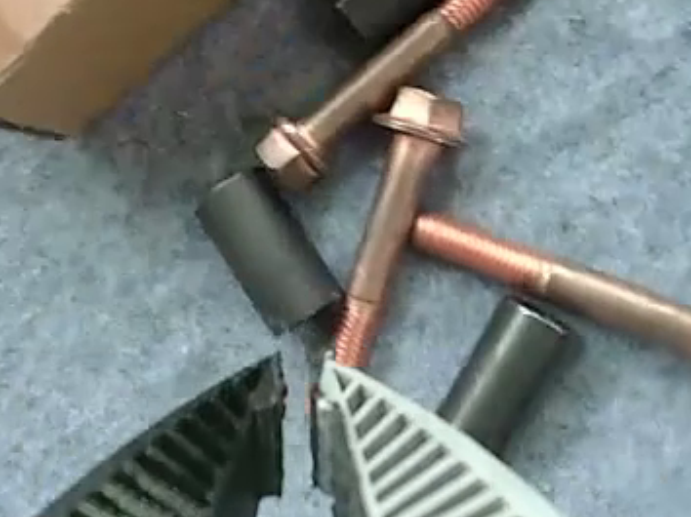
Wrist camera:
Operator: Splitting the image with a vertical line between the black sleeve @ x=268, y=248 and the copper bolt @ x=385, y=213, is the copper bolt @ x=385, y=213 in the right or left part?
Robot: right
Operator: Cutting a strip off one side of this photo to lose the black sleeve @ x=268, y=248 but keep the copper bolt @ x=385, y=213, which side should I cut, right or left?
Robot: left
